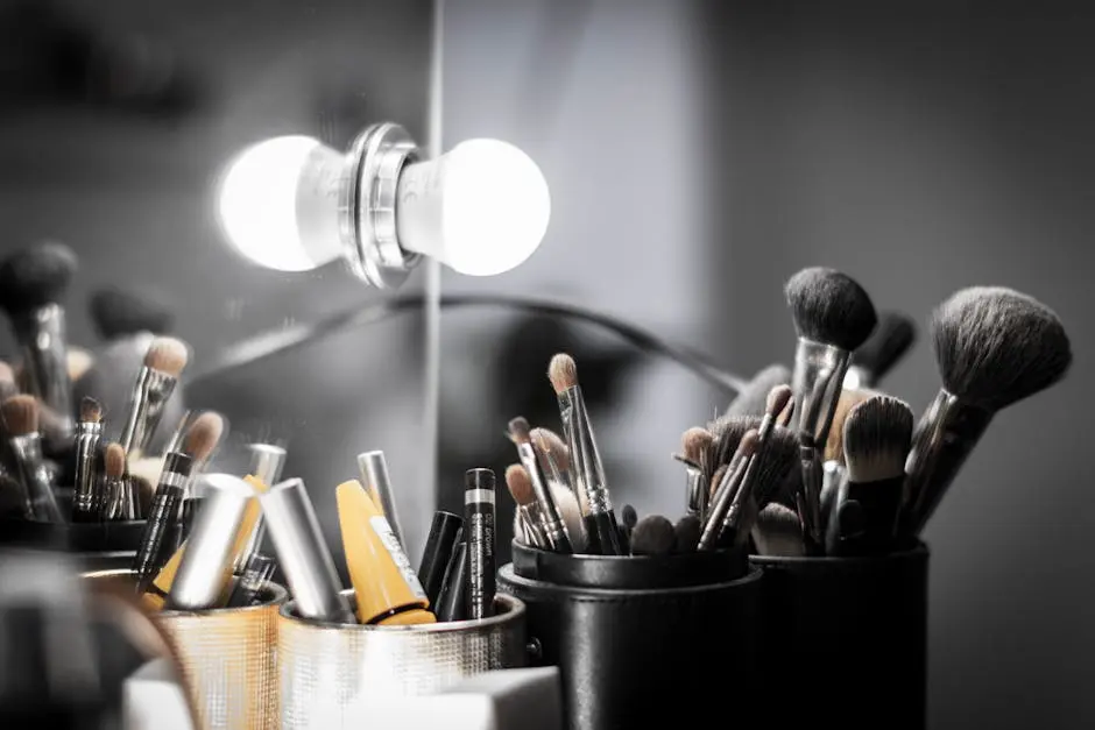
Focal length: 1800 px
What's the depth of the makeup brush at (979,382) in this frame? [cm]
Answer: Somewhere near 78.8cm.
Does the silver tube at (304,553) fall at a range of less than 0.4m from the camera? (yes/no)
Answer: No.
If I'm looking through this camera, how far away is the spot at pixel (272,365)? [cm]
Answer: 76.3cm or so.
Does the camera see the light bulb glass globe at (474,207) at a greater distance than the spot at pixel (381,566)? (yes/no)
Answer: Yes.
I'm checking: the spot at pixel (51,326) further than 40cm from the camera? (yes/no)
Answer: Yes.
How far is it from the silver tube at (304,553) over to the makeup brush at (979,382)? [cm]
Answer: ~31.0cm
